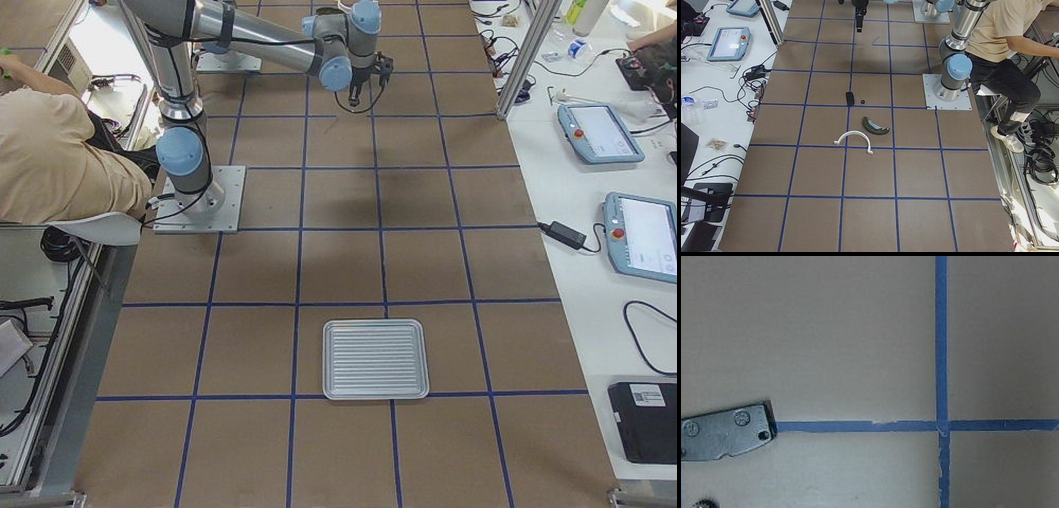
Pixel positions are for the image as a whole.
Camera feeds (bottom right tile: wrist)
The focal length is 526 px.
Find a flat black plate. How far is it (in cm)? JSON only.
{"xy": [722, 430], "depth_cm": 45.7}
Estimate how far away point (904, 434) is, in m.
0.470
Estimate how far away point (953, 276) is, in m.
0.457
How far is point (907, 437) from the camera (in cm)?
47.0
